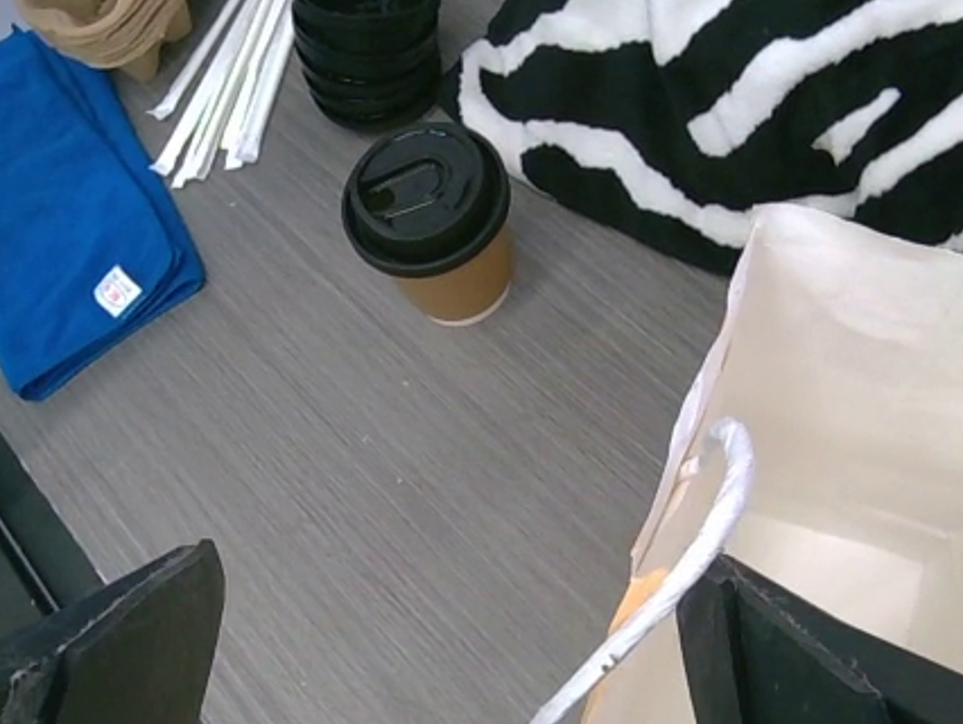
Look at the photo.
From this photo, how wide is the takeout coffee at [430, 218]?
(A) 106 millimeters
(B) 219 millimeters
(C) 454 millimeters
(A)
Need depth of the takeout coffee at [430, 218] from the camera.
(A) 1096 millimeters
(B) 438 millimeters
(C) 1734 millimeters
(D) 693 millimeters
(B)
